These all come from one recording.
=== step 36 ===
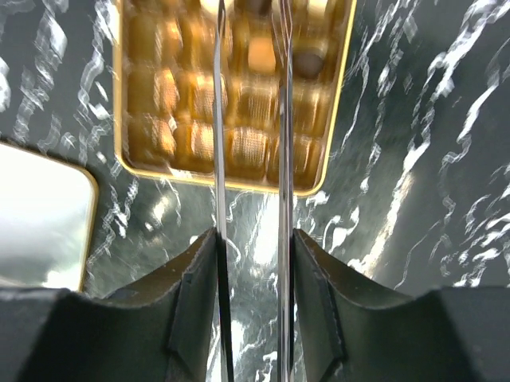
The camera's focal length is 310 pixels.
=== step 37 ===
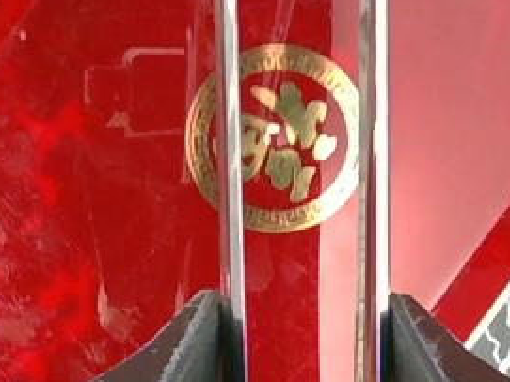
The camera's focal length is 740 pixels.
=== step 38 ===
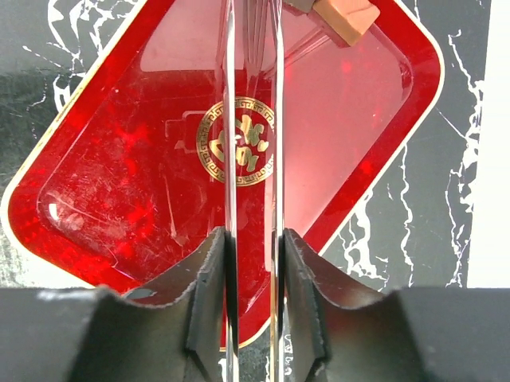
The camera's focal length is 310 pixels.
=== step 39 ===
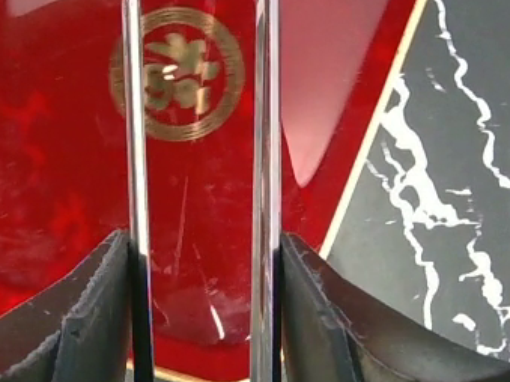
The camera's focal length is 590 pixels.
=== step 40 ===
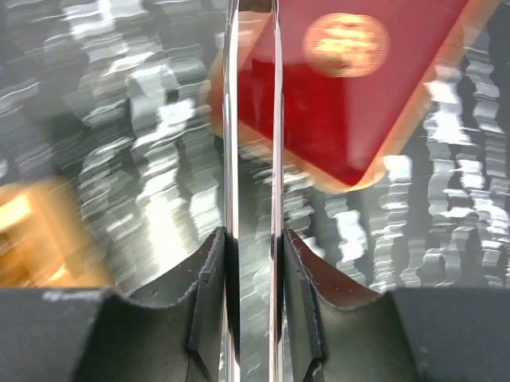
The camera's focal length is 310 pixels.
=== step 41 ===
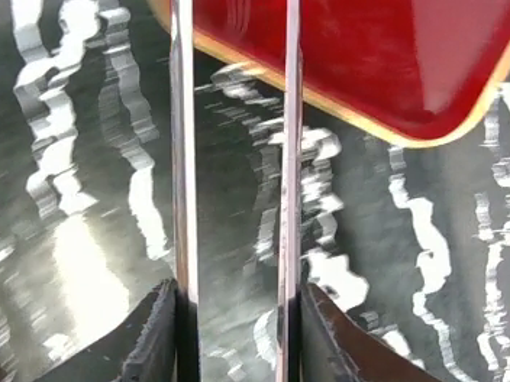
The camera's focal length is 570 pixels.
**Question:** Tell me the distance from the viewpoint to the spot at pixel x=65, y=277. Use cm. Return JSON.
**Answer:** {"estimate_cm": 31.1}

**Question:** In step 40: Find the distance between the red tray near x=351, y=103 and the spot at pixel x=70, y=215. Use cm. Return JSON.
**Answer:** {"estimate_cm": 30.1}

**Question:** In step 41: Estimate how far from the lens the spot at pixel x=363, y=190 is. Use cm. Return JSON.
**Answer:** {"estimate_cm": 29.8}

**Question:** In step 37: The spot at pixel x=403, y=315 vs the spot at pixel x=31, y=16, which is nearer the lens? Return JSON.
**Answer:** {"estimate": "spot at pixel x=403, y=315"}

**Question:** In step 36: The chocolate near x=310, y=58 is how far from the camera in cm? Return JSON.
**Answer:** {"estimate_cm": 26.6}

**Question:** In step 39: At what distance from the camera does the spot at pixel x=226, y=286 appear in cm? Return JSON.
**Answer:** {"estimate_cm": 26.3}

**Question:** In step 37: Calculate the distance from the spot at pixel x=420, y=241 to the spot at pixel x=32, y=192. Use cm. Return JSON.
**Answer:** {"estimate_cm": 11.7}

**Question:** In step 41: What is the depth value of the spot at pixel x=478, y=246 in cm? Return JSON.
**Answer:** {"estimate_cm": 30.1}

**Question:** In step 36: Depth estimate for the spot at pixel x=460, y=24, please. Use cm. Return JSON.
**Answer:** {"estimate_cm": 27.2}

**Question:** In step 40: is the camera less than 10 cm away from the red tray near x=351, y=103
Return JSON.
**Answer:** {"estimate": false}

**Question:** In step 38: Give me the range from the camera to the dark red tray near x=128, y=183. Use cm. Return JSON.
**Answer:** {"estimate_cm": 18.7}

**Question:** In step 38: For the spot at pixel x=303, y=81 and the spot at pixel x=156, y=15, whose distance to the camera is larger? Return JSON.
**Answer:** {"estimate": "spot at pixel x=303, y=81"}

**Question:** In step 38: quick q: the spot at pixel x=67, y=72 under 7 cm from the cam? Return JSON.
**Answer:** {"estimate": false}

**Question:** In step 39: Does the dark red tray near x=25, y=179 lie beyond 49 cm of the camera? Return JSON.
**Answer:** {"estimate": false}

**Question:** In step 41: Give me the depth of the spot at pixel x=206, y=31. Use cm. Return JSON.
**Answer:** {"estimate_cm": 28.0}

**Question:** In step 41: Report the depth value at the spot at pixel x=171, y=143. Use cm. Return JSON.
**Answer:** {"estimate_cm": 29.7}

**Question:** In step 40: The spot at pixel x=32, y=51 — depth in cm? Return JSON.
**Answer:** {"estimate_cm": 29.4}

